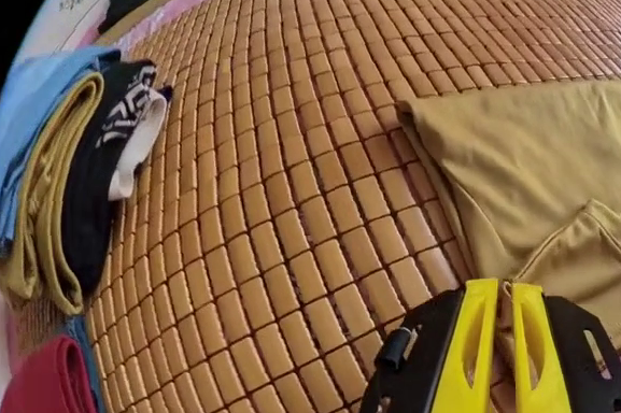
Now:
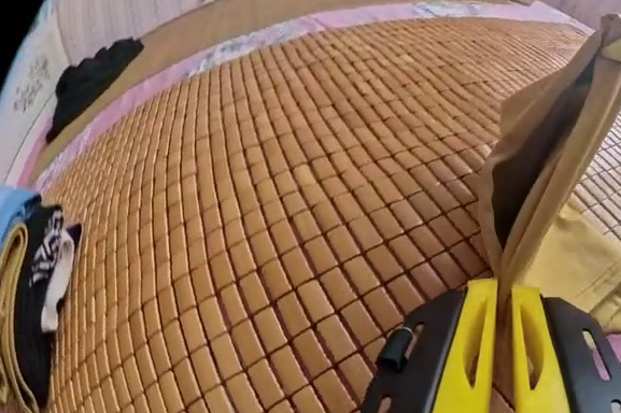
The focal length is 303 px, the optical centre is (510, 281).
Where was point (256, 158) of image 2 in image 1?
[421, 49]
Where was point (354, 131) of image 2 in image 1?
[519, 49]
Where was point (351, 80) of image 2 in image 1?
out of view
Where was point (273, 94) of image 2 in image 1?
out of view
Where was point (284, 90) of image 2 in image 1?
out of view
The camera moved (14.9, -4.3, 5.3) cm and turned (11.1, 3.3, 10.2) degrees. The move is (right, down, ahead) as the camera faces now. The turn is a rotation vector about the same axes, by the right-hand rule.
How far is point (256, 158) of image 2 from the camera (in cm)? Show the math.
Same point in image 1: (421, 49)
Lens distortion: too large to triangulate
Depth ≈ 28.2 cm
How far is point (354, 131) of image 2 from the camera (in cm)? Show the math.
Same point in image 1: (519, 49)
Lens distortion: too large to triangulate
Depth ≈ 34.6 cm
